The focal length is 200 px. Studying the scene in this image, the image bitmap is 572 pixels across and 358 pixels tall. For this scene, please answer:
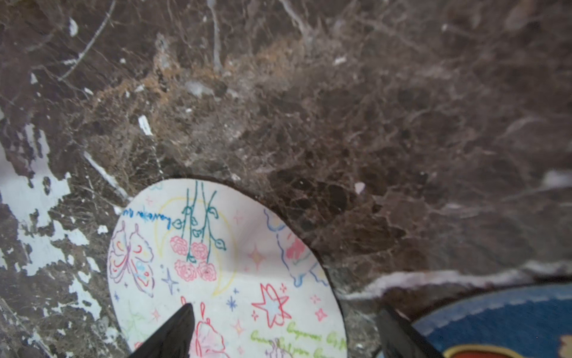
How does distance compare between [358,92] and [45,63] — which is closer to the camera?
[358,92]

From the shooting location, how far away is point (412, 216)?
0.09 m

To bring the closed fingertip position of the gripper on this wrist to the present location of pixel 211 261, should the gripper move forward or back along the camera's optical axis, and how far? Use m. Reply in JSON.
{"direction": "forward", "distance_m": 0.025}

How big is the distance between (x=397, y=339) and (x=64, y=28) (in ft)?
0.74

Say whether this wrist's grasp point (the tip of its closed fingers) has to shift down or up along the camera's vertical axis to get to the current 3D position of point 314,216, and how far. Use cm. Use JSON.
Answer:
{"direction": "up", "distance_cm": 3.4}

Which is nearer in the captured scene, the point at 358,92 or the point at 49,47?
the point at 358,92

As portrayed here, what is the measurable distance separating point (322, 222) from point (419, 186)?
4.3 centimetres

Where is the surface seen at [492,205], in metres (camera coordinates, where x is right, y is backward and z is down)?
(0.081, -0.078, 0.010)

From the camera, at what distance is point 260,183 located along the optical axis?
10.3cm

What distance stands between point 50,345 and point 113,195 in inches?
7.92

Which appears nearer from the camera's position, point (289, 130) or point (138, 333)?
point (289, 130)

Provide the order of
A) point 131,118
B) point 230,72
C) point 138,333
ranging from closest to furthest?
point 230,72
point 131,118
point 138,333

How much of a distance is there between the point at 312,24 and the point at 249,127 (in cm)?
4.8

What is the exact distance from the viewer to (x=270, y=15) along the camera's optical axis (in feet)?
0.28

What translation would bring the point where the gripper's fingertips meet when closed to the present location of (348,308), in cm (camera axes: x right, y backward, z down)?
(2.9, -0.9, 1.1)

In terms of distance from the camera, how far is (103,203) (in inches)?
5.49

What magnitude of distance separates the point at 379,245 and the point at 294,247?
0.131 ft

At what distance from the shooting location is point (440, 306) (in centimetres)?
9.0

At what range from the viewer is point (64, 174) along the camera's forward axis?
145mm

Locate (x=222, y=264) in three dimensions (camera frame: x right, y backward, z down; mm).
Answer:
(-35, -118, 46)

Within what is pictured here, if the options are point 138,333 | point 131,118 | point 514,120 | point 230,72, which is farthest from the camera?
point 138,333

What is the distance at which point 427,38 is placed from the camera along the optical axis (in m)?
0.07

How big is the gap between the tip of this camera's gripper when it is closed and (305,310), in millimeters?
22

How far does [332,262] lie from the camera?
0.330 feet

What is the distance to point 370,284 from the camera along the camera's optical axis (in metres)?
0.10

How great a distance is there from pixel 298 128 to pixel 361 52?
3.7 cm

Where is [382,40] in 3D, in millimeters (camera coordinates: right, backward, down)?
(38, -77, -50)
